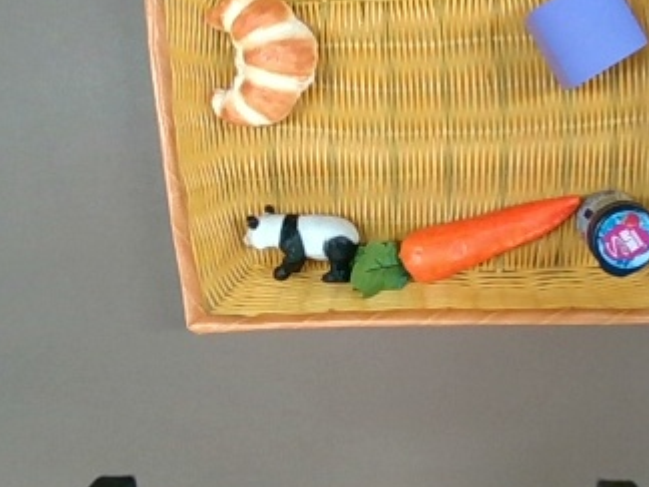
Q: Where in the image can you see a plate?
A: plate not found
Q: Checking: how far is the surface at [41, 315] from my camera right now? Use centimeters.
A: 69.4 centimeters
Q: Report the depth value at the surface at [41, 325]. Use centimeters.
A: 69.6 centimeters
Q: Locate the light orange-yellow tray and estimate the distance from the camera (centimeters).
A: [171, 143], 58.7 centimeters
